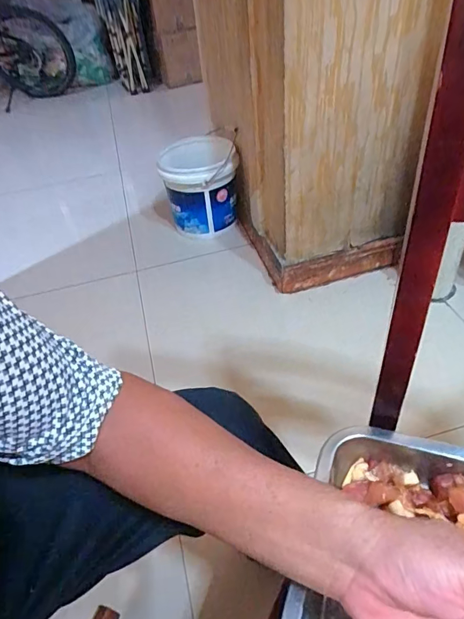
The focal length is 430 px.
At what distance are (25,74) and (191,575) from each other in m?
2.474

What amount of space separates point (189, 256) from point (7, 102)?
1728 millimetres

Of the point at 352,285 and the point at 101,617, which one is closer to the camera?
the point at 101,617

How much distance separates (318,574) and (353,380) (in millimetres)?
782

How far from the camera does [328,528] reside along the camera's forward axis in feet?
0.864

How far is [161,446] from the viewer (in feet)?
1.043

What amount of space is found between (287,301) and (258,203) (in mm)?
302

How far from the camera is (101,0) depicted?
1.674 m

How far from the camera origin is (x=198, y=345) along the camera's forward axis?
1.245 metres

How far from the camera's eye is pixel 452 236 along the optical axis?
1108mm

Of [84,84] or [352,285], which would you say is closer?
[352,285]

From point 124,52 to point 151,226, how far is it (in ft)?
3.827

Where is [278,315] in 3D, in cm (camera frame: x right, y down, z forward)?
(13.7, 1.8, 124.7)

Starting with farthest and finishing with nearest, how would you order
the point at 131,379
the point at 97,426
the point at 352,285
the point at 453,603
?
the point at 352,285
the point at 131,379
the point at 97,426
the point at 453,603

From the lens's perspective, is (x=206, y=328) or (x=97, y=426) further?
(x=206, y=328)

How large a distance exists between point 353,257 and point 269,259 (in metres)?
0.246

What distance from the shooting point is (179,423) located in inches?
12.98

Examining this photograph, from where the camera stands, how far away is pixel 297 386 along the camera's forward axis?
103.8 centimetres

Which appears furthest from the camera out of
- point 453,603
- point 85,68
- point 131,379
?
point 85,68

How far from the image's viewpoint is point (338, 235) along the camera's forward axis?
3.978 feet

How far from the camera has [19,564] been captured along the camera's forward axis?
1.269 feet

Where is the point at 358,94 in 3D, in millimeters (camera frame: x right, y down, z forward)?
(300, -509, 1013)

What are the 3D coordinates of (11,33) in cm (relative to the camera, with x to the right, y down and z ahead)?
(-103.2, -129.1, 199.6)
